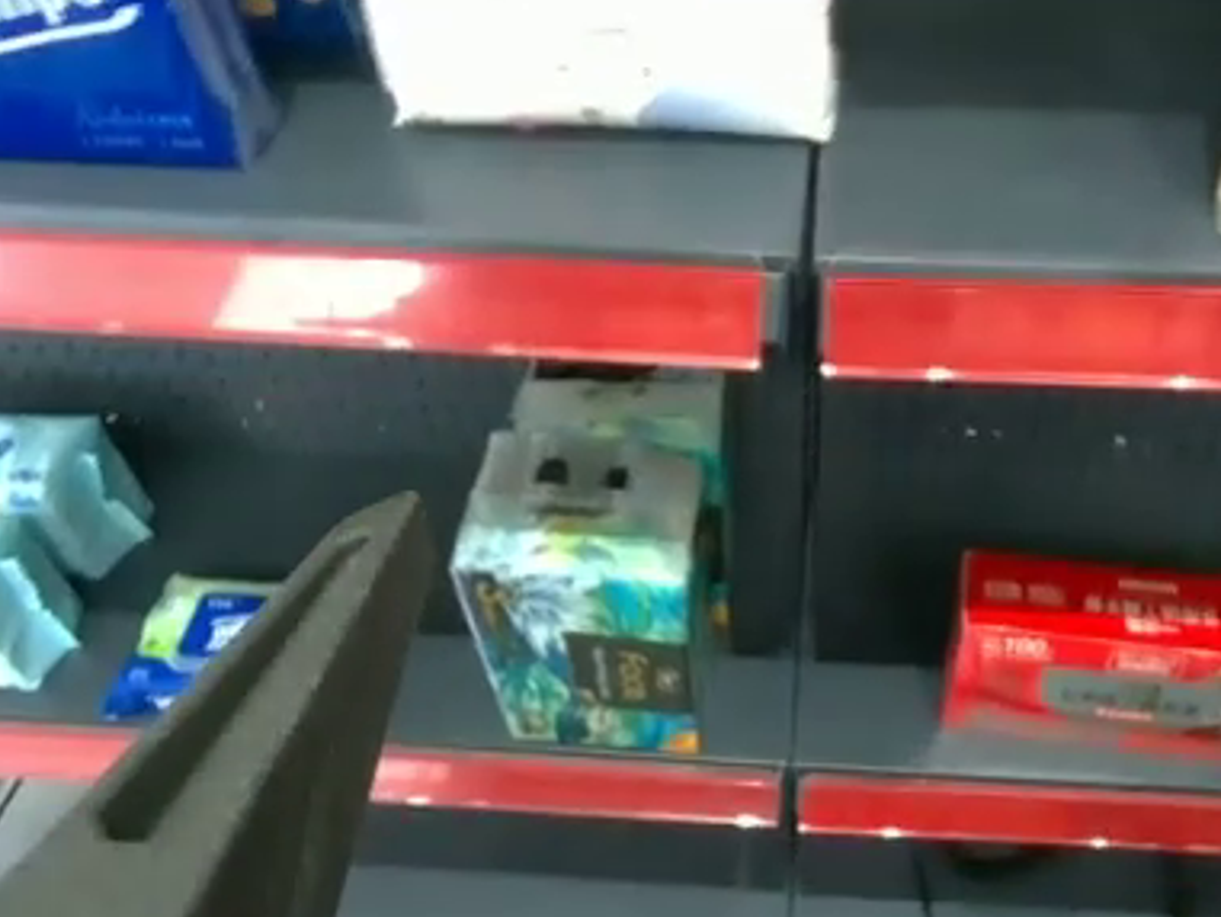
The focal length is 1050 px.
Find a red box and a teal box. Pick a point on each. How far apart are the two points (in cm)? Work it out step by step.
Red box: at (1097, 649), depth ≈ 66.4 cm
Teal box: at (578, 572), depth ≈ 58.5 cm
Difference in the image plane ≈ 31.9 cm
Depth difference = 66.4 - 58.5 = 7.9 cm
Distance = √(difference in the image plane² + depth difference²) = √(31.9² + 7.9²) = 32.9 cm
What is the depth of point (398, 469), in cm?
89.1
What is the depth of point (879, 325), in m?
0.422
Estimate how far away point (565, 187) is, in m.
0.445
